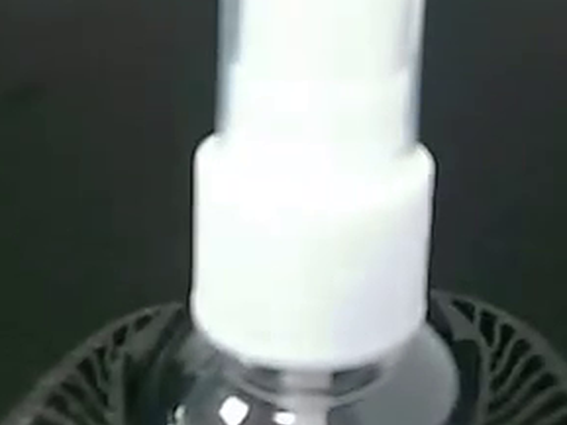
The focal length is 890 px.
- Tell me the distance from the camera to pixel (x=30, y=83). Reply in plain English.
- Approximately 299 mm.
- How much distance separates the camera from pixel (x=24, y=331)? Reply in plain English.
- 223 mm from the camera.
- How far from the camera would you say pixel (x=544, y=218) is? Reply in plain English.
- Around 248 mm.
- How far from the camera would you say pixel (x=526, y=275) is? Reply in plain English.
- Approximately 232 mm.
- Work out how far pixel (x=134, y=179) is from the camera's viewpoint. Reply in plain English.
- Somewhere near 264 mm.
